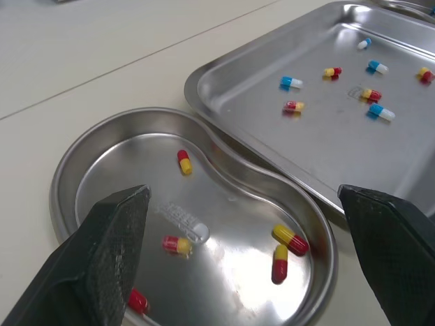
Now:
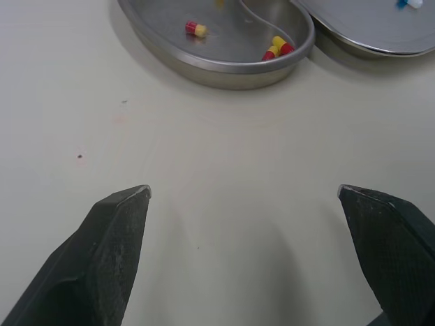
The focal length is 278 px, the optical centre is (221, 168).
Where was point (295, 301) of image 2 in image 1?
out of view
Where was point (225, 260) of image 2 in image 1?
out of view
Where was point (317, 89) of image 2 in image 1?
[355, 299]
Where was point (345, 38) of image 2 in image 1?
hidden
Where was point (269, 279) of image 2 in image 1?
out of view
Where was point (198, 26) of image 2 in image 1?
[183, 244]
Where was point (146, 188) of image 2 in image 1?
on the gripper
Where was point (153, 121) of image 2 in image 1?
out of view
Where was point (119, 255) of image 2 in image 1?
on the gripper
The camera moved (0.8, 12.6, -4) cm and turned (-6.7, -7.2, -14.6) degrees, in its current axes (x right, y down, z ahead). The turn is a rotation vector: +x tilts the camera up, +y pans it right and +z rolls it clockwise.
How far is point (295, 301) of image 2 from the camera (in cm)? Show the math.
Match in image 1: out of view, so can't triangulate
Estimated depth ~ 12.0 cm
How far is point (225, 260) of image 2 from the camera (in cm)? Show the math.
Match in image 1: out of view, so can't triangulate
Estimated depth ~ 12.6 cm
